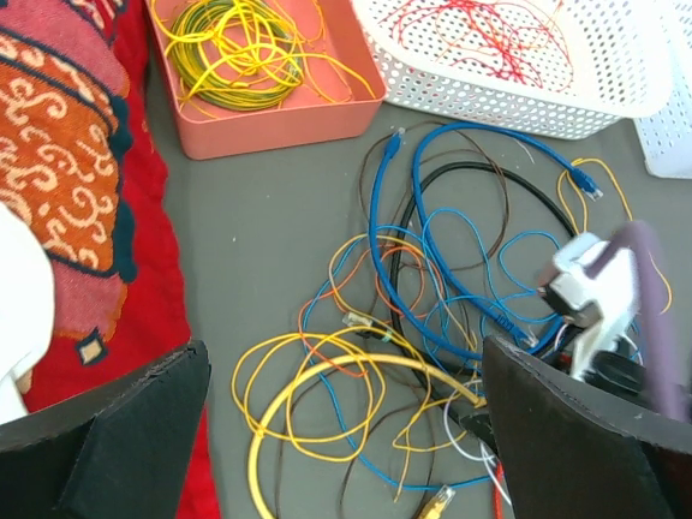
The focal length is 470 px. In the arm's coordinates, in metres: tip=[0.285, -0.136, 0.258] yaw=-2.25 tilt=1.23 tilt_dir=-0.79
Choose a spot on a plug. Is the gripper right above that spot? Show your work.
Plug: pixel (433, 509)
Spot straight below the gripper: (255, 412)
Offset right in the picture ≈ 0.143 m
Offset up in the picture ≈ -0.074 m
Picture right, in the arm's axes = (cos(yaw), sin(yaw)) = (cos(-2.25), sin(-2.25)) = (-0.628, -0.778)
Picture up, in the arm's axes = (-sin(yaw), cos(yaw)) = (0.778, -0.628)
Move = offset right · picture right + offset up · picture up = 0.143 · (-0.628, -0.778) + (-0.074) · (0.778, -0.628) = (-0.147, -0.065) m
New position = tip + move = (0.285, -0.136) + (-0.147, -0.065) = (0.138, -0.201) m
Length of the move = √((-0.147)² + (-0.065)²) = 0.161 m
Lined up (within 0.02 m)? 0.161 ≥ 0.02, so no
